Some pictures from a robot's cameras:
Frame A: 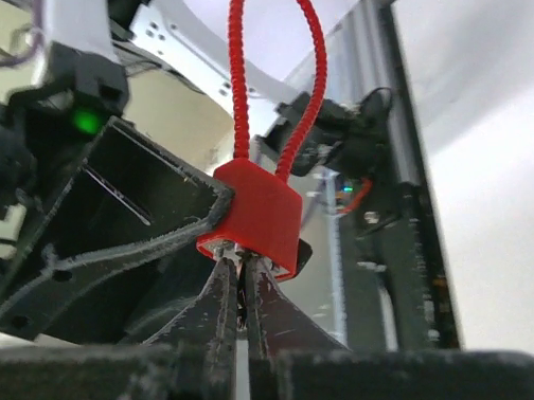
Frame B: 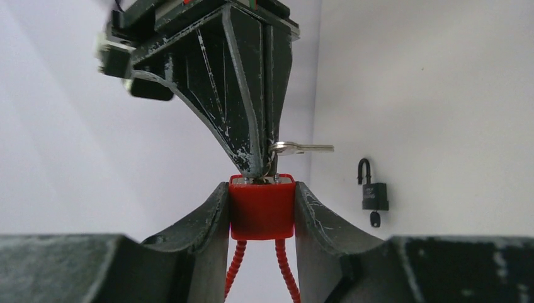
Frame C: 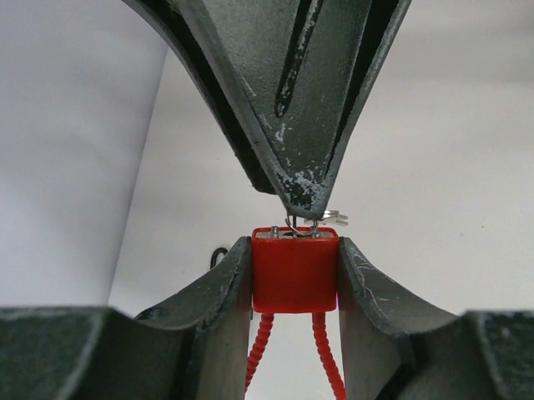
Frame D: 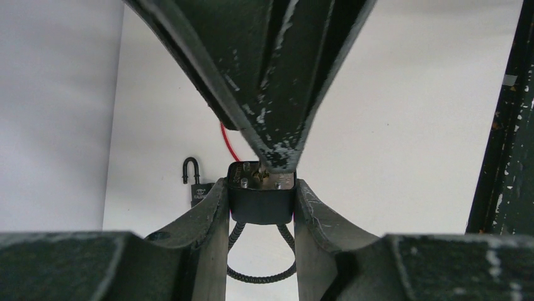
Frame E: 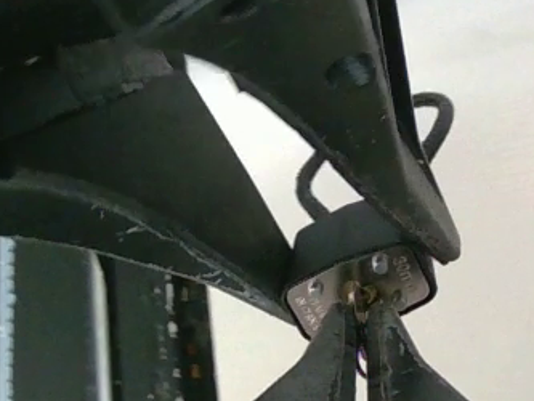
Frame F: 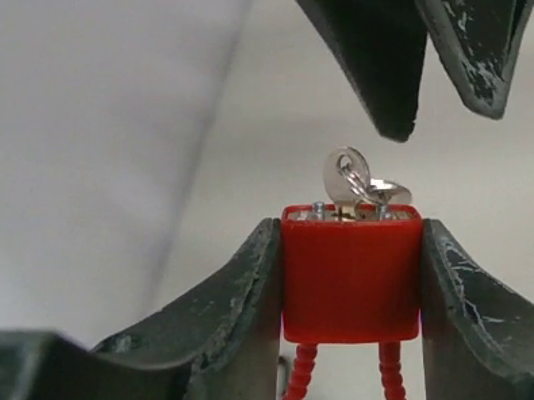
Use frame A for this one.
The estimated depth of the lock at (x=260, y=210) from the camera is 14.2 cm.
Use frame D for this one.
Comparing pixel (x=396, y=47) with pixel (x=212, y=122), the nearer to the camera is pixel (x=396, y=47).
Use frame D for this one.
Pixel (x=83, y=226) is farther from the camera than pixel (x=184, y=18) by 55.9 cm.
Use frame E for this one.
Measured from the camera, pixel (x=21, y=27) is 8.9 cm away.
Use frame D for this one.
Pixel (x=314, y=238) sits 7.7 cm from the camera.
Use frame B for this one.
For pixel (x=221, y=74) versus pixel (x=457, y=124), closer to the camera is pixel (x=221, y=74).
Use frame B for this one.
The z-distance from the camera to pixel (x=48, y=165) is 61.8 cm.
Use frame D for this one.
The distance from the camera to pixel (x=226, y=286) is 50.3 cm.
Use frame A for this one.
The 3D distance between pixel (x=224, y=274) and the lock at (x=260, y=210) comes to 3.0 cm.
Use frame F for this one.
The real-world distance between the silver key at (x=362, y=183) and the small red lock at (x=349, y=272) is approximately 2.2 cm.
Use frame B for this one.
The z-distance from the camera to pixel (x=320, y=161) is 72.5 cm.
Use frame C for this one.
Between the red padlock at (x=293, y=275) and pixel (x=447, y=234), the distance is 30.0 cm.
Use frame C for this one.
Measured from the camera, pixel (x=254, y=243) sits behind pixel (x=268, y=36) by 3.8 cm.
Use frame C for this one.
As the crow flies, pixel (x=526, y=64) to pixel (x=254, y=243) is 37.9 cm.
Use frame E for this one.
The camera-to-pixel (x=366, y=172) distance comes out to 12.3 cm.
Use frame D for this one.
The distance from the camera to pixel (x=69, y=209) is 58.9 cm.
